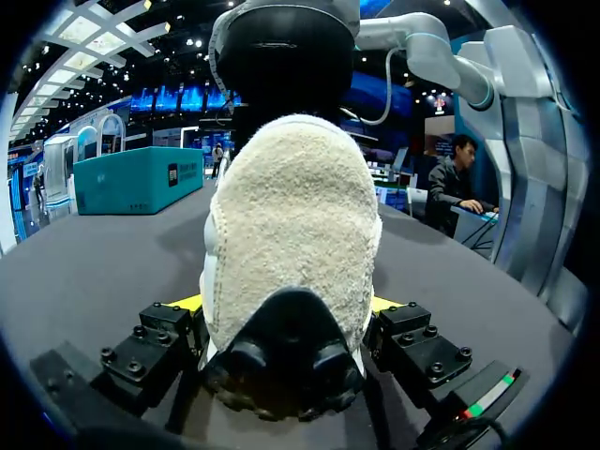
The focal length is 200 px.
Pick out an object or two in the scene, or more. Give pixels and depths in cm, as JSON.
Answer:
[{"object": "shoe", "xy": [292, 216], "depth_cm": 6.5}]

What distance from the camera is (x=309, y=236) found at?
0.064 metres

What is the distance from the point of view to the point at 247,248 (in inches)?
2.52

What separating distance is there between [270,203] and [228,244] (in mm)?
20

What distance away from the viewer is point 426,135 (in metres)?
3.448

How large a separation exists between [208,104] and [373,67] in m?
4.143

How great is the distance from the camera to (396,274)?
0.646 feet

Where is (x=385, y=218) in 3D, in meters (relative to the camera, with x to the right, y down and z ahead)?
(0.207, -0.013, 0.415)

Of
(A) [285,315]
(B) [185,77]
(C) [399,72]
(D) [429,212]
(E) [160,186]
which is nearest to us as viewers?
(A) [285,315]

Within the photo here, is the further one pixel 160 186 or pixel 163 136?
pixel 163 136

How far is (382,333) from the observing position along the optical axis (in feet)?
0.235

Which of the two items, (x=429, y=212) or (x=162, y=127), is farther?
(x=162, y=127)

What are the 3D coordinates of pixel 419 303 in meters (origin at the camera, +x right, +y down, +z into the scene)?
(0.117, 0.073, 0.147)

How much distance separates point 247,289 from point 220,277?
0.034 feet

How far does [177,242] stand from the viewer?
9.38 inches

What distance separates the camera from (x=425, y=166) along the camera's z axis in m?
3.557

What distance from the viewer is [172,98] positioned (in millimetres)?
3784

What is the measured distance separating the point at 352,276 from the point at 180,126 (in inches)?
233.52
